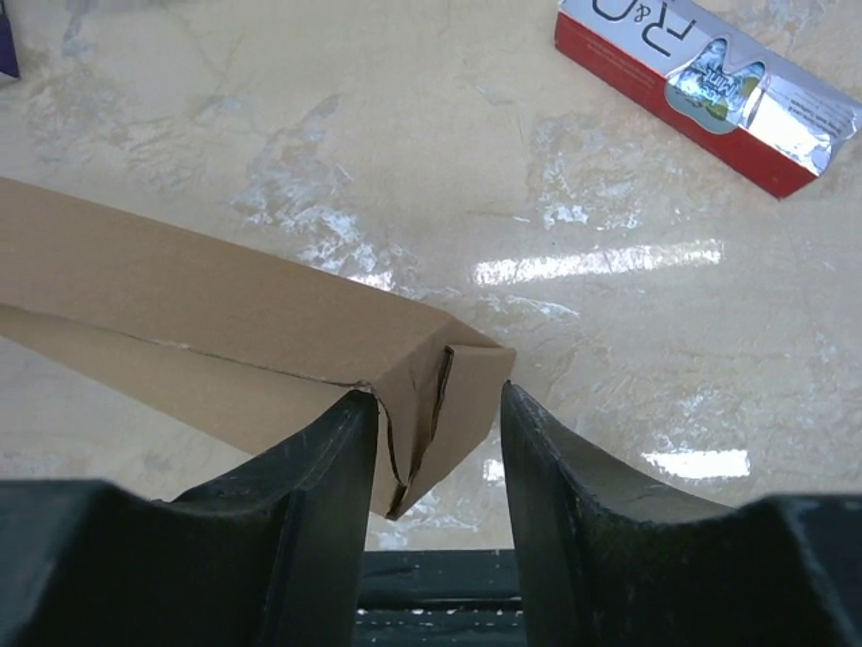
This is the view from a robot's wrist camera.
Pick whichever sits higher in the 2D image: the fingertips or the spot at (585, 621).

the fingertips

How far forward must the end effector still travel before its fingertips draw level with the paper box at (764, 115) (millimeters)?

208mm

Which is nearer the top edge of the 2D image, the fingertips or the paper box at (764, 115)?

the paper box at (764, 115)

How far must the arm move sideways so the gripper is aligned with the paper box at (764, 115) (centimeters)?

18.7cm to the right

